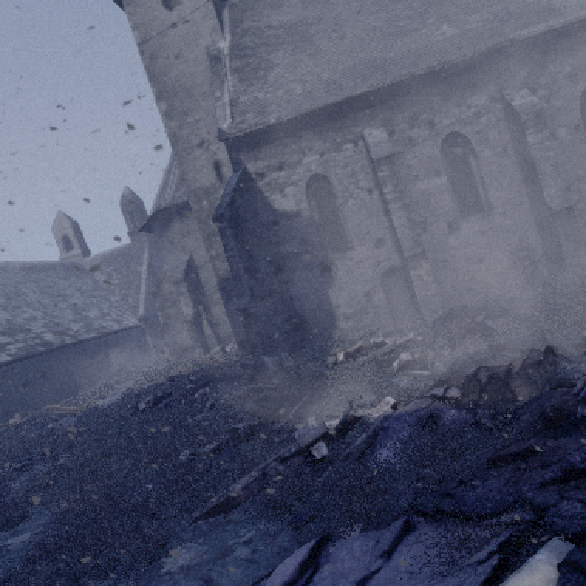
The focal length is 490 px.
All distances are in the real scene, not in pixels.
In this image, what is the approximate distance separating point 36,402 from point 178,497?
62.4 ft

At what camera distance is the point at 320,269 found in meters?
15.8

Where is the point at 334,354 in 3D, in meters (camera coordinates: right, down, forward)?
(0.99, 1.42, 11.03)

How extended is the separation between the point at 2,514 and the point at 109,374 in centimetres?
2120

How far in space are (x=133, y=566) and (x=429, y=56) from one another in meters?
15.1

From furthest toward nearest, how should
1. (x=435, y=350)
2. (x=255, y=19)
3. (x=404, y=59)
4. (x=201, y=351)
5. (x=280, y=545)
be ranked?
(x=201, y=351) → (x=255, y=19) → (x=404, y=59) → (x=435, y=350) → (x=280, y=545)

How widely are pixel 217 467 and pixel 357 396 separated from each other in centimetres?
230

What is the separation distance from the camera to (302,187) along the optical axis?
1576 centimetres

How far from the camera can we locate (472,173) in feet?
50.1

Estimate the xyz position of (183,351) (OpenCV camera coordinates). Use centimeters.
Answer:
(-540, 307, 2577)

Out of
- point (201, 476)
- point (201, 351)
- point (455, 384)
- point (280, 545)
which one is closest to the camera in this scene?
point (280, 545)

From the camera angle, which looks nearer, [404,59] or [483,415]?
[483,415]

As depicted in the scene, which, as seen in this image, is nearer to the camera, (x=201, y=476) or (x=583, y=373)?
(x=583, y=373)

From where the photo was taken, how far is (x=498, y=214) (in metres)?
14.8

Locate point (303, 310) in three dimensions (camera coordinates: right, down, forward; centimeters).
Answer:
(44, 59, 1598)

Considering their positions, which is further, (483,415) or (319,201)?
(319,201)

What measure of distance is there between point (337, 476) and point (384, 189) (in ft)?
35.0

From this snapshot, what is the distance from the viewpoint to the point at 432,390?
6052 mm

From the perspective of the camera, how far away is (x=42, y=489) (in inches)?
356

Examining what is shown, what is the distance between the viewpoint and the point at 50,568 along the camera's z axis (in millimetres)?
5260

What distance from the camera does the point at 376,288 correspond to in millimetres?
15569

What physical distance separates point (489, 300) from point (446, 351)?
3.74 metres

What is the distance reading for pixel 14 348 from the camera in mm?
23119
